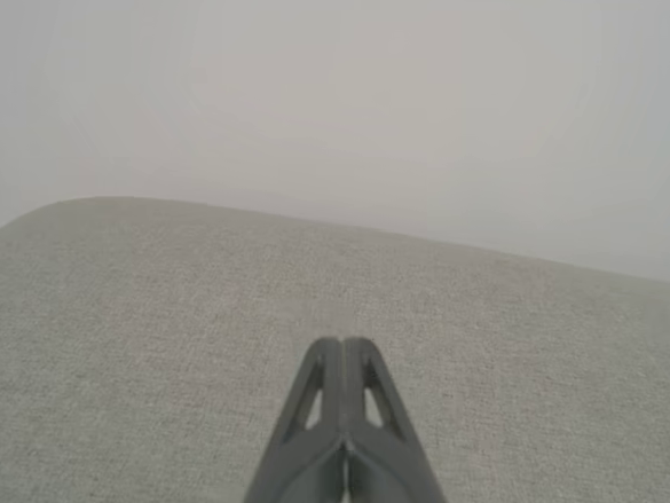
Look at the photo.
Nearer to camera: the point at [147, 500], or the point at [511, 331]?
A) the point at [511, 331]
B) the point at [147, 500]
B
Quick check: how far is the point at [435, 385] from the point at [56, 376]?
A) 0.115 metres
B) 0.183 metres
B
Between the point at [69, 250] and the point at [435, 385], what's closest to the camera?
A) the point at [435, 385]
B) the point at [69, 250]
A
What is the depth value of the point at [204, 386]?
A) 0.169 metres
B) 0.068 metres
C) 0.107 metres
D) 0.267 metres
D
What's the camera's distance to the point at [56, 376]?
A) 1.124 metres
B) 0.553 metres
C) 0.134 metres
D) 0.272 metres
D
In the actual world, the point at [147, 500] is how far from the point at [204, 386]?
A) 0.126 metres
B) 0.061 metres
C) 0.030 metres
B
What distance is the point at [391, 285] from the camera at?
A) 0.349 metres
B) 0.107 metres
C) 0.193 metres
A
